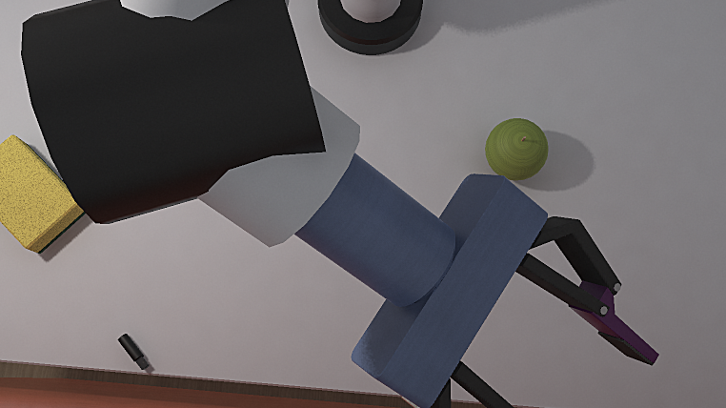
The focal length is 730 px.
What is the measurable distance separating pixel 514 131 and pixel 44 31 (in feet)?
1.85

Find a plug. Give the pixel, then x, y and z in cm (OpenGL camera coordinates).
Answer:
(133, 351), at (-23.8, -15.3, -76.9)

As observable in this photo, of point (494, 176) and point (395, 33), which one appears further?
point (395, 33)

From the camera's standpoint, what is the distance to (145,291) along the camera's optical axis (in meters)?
0.80

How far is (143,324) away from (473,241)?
0.53m

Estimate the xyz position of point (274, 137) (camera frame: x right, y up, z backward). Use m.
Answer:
(-0.035, 0.027, -0.295)

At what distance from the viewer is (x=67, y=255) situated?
31.68 inches

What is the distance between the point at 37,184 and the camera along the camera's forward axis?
0.79 m

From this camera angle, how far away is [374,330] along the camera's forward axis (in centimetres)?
37.7

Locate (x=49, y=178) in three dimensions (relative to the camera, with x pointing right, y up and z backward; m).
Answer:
(-0.334, 0.027, -0.790)

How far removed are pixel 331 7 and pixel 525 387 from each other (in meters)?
0.47

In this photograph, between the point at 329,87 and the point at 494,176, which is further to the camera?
the point at 329,87

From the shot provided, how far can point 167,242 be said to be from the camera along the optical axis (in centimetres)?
80.8

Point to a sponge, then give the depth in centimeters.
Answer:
(24, 194), 78.5 centimeters

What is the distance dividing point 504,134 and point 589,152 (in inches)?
4.88

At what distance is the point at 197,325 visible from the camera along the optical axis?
787 mm

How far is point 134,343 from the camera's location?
0.78 metres

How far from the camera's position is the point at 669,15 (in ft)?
2.87

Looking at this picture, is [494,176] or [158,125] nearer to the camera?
[158,125]
